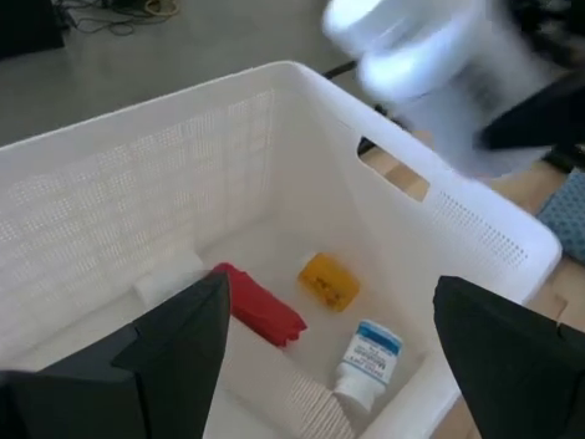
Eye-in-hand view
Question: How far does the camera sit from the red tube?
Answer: roughly 40 cm

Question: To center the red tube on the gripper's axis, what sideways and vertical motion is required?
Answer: left: 5 cm; down: 16 cm

